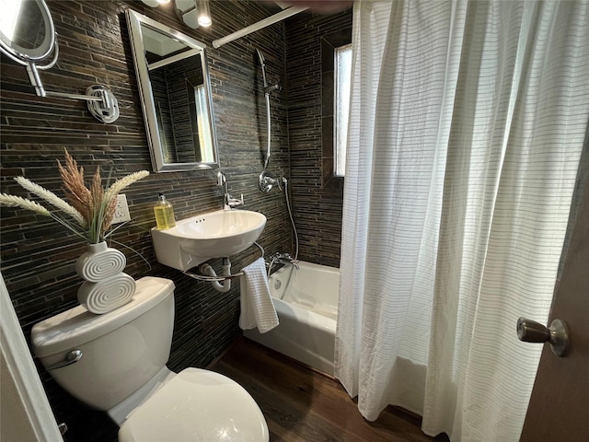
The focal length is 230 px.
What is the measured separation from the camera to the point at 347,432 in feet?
3.69

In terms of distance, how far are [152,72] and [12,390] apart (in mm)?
1217

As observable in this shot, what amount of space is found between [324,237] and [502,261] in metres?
1.40

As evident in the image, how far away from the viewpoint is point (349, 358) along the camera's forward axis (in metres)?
1.22

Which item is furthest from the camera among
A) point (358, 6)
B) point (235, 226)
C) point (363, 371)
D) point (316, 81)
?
point (316, 81)

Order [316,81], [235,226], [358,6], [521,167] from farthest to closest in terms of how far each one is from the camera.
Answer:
[316,81] > [235,226] > [358,6] > [521,167]

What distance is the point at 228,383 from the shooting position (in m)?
0.90

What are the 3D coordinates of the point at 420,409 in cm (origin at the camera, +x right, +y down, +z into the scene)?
(65, 98, 117)

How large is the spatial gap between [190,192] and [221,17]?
3.54 feet

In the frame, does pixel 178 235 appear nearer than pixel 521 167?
No

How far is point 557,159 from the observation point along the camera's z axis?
625mm

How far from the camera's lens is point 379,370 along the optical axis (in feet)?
3.43

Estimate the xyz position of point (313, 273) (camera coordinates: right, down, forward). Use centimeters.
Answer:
(18, 49, 209)

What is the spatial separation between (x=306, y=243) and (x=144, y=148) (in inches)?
59.7

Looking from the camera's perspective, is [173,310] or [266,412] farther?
[266,412]

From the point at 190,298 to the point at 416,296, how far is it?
121cm

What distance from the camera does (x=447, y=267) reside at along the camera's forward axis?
2.86ft

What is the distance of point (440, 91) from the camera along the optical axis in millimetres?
805

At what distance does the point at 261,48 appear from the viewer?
1660mm

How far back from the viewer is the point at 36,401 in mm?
370

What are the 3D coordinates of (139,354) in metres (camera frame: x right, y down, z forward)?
(-0.59, 0.51, 0.86)

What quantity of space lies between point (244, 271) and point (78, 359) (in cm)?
75
